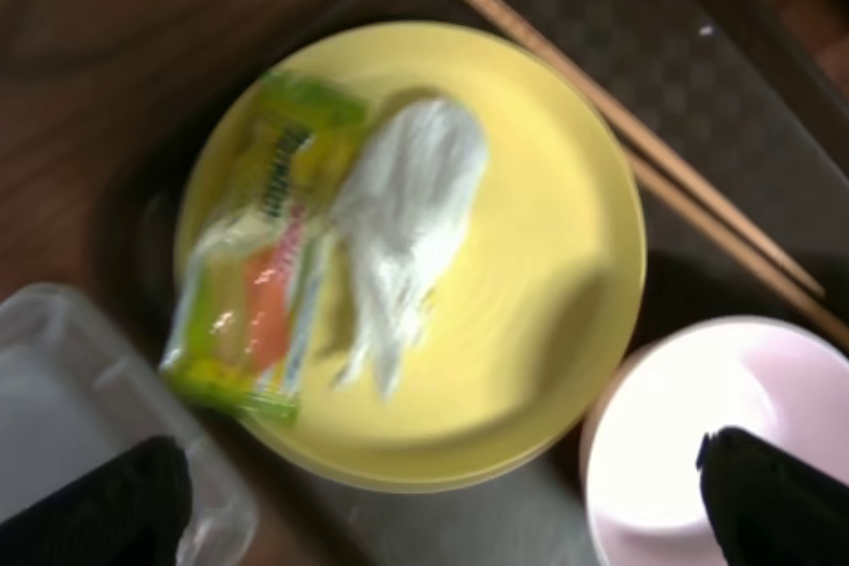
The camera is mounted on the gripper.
Question: How far is the plate near 510,365 from my fingertips, in cm?
Answer: about 16.0 cm

